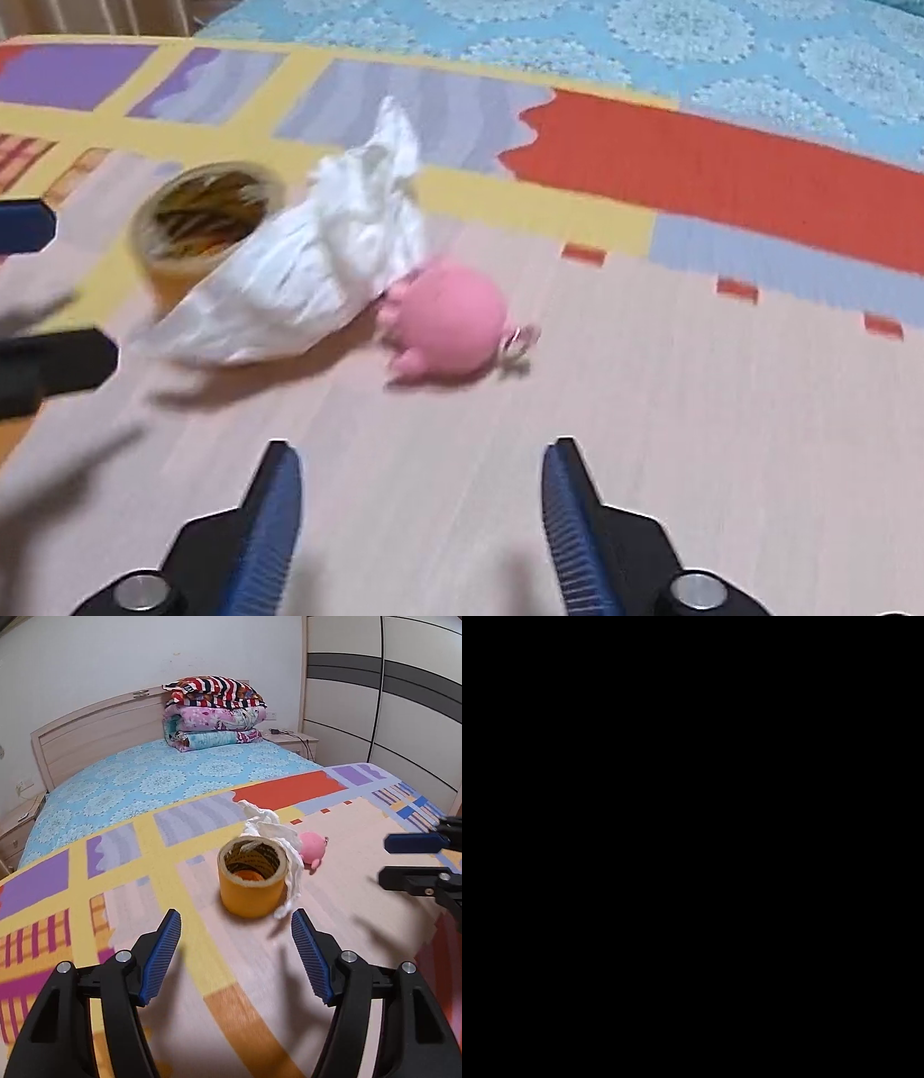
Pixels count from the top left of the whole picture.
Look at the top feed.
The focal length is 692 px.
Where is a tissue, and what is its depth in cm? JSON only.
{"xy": [321, 262], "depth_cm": 17.7}
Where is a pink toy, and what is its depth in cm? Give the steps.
Location: (446, 323)
Edges: (440, 259), (471, 381)
Size in the image = sqrt((471 - 440)^2 + (381 - 259)^2) = 126 px
Actual size ≈ 3.4 cm
Depth = focal length * actual size / size in the image = 692 * 3.4 / 126 = 18.7 cm
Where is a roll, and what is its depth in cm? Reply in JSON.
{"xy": [203, 228], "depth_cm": 19.2}
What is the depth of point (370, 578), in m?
0.152
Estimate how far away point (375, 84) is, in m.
0.294
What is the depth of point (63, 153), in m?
0.289
